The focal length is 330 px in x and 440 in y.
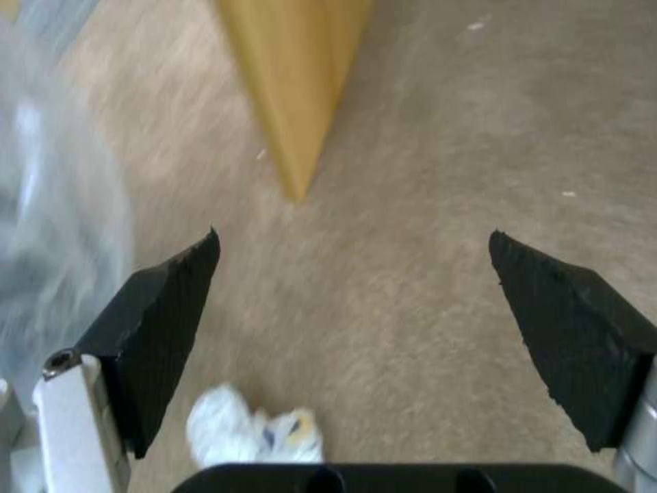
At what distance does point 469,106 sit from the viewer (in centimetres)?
47.7

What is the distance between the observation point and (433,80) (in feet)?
1.658

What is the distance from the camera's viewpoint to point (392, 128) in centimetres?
48.9

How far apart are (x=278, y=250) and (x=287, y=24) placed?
0.211 metres

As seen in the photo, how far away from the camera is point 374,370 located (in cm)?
37.6

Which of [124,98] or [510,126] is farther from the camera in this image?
[124,98]

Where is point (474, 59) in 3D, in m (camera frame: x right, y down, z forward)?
(0.222, -0.214, 0.505)

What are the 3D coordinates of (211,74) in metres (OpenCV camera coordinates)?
(-0.217, -0.237, 0.610)

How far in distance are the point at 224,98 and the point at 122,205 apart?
0.696 feet

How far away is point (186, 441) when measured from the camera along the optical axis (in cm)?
38.7

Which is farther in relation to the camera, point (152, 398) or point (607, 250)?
point (607, 250)

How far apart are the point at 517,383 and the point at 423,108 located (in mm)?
304

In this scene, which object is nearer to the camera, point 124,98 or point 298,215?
point 298,215

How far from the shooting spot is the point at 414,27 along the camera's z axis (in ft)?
1.814

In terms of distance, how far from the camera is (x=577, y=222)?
15.34 inches

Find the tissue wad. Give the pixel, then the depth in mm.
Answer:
(254, 428), 360 mm

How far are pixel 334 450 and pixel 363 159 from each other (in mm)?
289

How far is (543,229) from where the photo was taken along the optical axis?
1.295 ft
